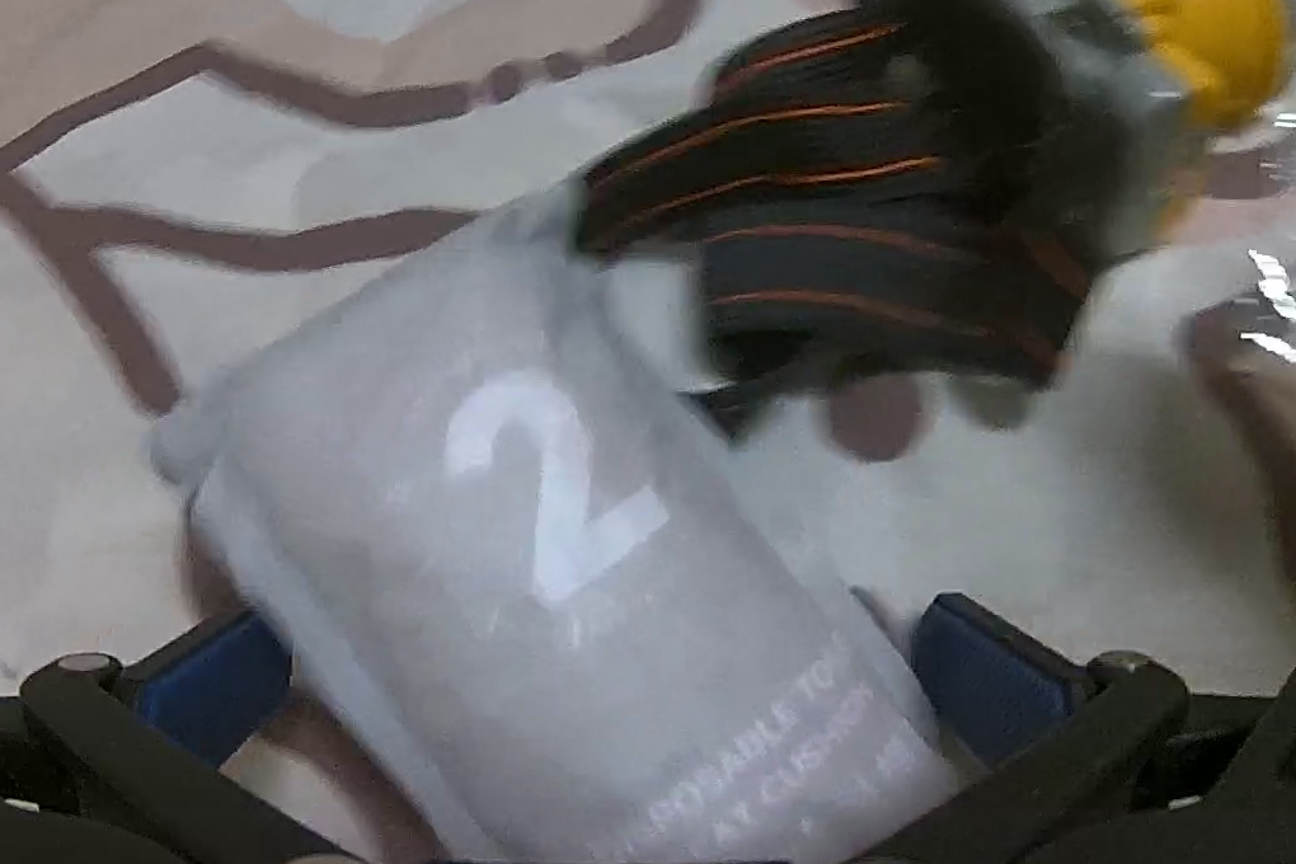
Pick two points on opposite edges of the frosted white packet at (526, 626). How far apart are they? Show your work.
Actual span ≈ 6.7 cm
Edge pixels: (362, 745), (732, 479)
Span in the image = √((732 - 362)² + (745 - 479)²) = 456 px
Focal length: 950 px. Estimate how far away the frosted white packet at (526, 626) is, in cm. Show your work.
Depth = focal length × actual span / span in the image = 950 × 6.7 / 456 = 14.0 cm
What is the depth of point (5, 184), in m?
0.21
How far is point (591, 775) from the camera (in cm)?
11.8
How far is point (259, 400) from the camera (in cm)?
13.8
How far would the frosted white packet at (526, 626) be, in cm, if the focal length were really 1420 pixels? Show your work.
Depth = focal length × actual span / span in the image = 1420 × 6.7 / 456 = 20.9 cm
